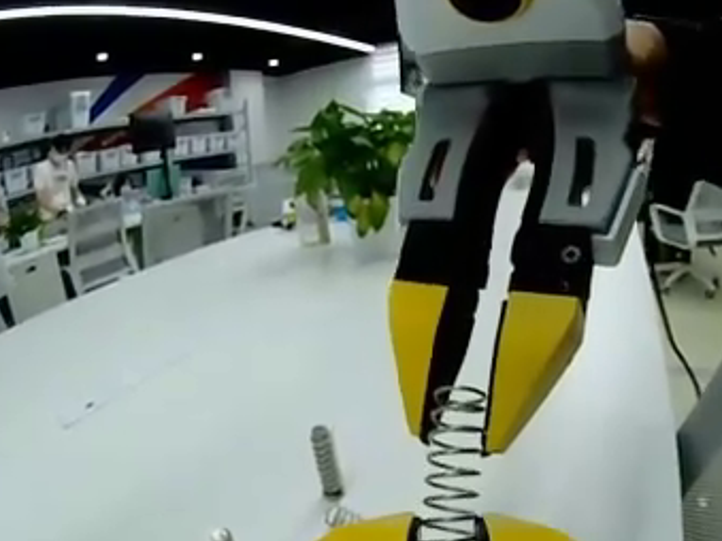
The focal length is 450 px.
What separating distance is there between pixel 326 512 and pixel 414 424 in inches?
7.72

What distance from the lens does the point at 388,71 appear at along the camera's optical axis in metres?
6.086

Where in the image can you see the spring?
(450, 471)

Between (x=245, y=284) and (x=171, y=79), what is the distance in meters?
5.974

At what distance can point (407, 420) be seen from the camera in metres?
0.130

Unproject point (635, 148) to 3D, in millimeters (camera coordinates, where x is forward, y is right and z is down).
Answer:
(121, 85, -41)

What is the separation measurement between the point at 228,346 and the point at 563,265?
0.536 m

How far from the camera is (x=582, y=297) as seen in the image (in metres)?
0.113

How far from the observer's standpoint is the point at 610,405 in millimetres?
344

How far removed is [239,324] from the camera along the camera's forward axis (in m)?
0.659

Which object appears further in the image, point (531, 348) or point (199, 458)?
point (199, 458)

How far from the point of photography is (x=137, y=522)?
27.6cm

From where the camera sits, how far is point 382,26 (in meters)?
5.566

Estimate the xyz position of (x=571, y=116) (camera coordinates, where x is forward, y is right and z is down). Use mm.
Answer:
(133, 68, -54)

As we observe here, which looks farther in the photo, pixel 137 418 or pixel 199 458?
pixel 137 418

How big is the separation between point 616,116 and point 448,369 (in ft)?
0.329

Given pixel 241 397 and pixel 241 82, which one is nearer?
pixel 241 397

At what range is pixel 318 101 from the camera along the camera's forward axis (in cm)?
659.2
